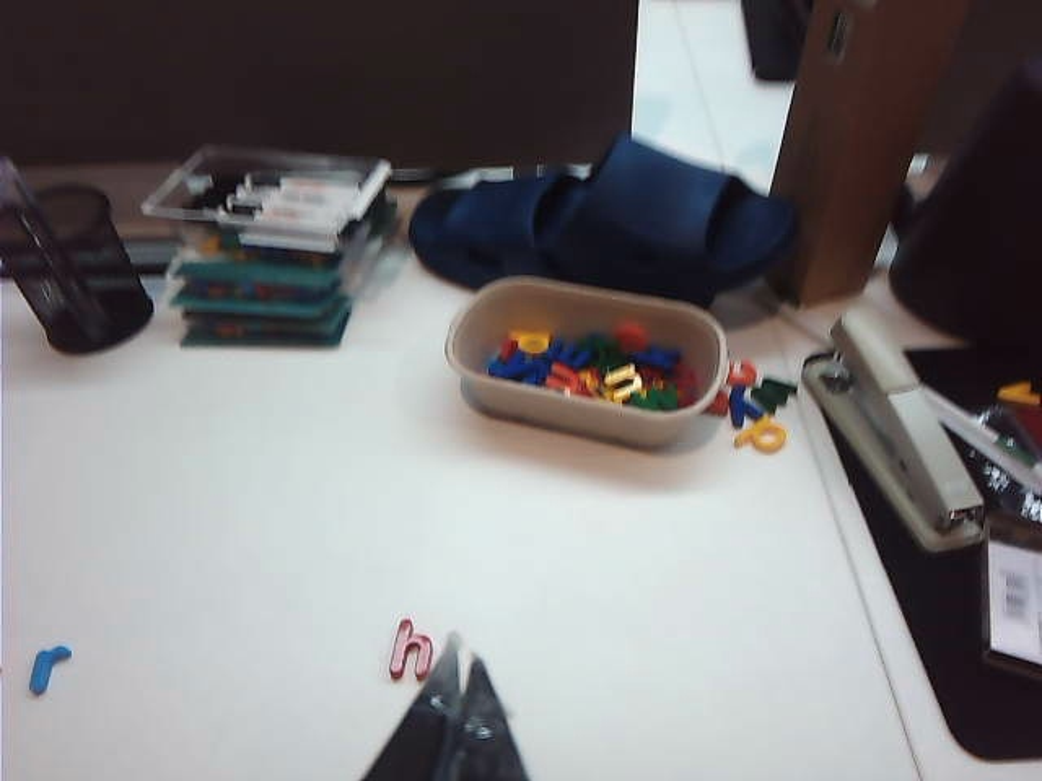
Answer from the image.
Tip to tip, the stapler measures about 15.6 cm.
The width across the stapler works out to 5.3 cm.
In camera coordinates, the stapler has a depth of 47.7 cm.
